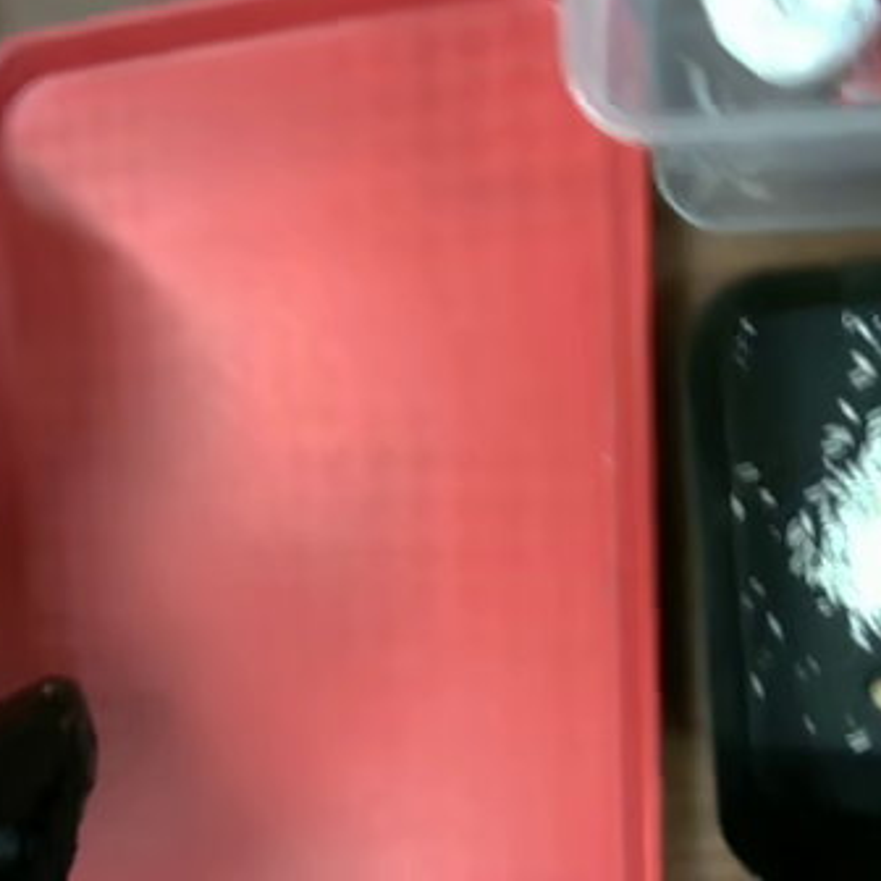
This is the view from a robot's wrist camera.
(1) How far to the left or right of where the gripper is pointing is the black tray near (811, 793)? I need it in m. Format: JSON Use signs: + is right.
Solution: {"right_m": 0.105}
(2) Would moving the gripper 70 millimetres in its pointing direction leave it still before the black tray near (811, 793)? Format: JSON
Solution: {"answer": true}
